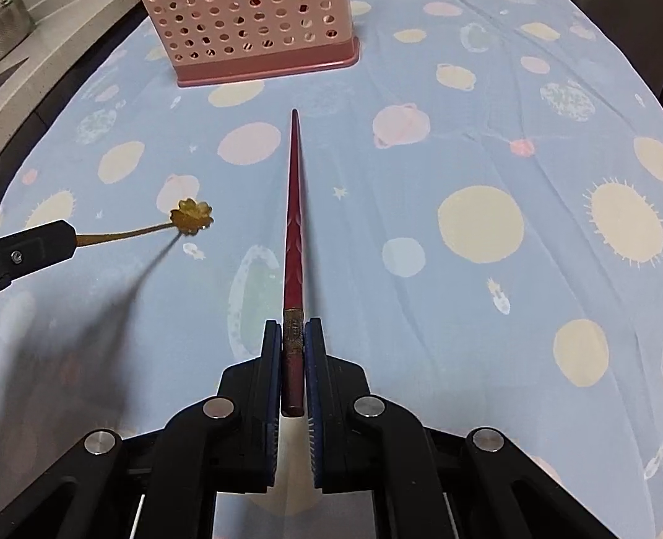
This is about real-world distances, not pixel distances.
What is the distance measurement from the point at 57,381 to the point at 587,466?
296 mm

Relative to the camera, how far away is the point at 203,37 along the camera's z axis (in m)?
0.285

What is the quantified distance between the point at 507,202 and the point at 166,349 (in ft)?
0.699

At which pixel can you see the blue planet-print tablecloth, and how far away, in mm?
(509,318), 176 mm

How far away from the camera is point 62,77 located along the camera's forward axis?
41.1 centimetres

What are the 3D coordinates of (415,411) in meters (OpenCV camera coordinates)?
(0.039, 0.064, 0.162)

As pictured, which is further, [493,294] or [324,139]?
[324,139]

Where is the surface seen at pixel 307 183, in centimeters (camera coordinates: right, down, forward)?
(-1.5, -5.5, 24.0)

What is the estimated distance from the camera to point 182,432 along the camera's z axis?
0.218 feet

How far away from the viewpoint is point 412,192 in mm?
223

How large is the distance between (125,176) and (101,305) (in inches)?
4.71

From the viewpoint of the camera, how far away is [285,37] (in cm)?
28.6

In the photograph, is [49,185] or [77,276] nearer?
[77,276]

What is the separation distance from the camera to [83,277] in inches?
8.97

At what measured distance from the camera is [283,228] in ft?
0.735

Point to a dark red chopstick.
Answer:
[293, 219]

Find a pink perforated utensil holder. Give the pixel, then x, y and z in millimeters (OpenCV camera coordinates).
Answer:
[246,2], at (-65, -217, 253)

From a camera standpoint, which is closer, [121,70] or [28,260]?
[28,260]

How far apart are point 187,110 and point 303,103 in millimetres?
110

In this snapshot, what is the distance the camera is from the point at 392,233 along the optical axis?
211 mm
